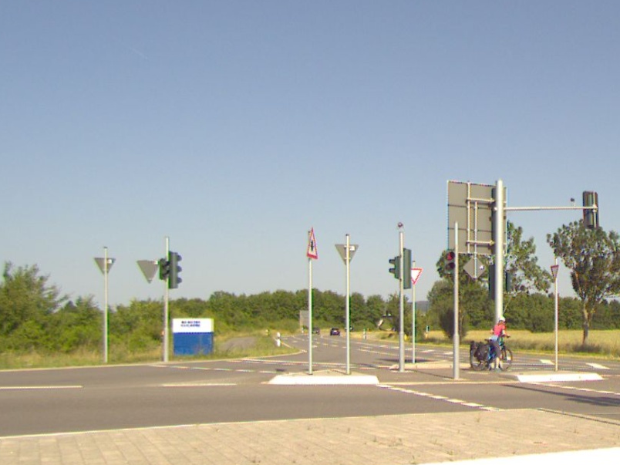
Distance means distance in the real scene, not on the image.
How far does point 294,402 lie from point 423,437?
4.98 meters

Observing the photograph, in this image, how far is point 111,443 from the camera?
7.56 m

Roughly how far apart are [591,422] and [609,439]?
1.24 metres

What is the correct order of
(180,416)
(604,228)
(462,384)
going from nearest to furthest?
(180,416), (462,384), (604,228)

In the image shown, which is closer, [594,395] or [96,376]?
[594,395]

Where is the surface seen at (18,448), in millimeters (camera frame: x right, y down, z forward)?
(-2563, 1891, 7438)

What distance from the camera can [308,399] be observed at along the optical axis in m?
12.7

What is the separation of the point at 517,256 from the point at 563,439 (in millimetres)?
62529

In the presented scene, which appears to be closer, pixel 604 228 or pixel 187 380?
pixel 187 380

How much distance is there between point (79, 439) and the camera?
25.7 feet

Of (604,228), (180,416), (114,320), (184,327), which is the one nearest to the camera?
(180,416)

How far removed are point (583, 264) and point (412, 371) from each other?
40.1 m

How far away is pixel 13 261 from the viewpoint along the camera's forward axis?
145ft

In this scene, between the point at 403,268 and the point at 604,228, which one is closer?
the point at 403,268

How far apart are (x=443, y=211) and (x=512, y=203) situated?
8.15ft

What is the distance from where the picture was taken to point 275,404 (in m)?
12.2

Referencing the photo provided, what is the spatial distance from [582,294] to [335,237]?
142ft

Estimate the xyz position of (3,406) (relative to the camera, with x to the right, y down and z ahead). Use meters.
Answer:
(-4.16, 2.37, 11.59)

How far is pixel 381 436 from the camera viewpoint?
7.66 meters

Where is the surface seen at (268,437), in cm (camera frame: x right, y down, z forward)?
(-41, 198, 777)

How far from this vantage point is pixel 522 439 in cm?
735

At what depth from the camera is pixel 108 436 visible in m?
8.02

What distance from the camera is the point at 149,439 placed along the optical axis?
7.84 metres
